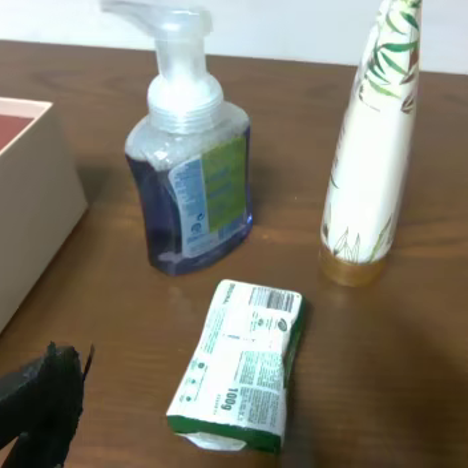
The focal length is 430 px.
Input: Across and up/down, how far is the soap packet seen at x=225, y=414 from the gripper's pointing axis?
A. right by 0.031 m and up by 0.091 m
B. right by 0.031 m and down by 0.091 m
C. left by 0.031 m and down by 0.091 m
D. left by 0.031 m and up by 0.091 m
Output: C.
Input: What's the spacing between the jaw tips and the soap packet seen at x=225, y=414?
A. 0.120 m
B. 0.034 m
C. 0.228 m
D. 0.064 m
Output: A.
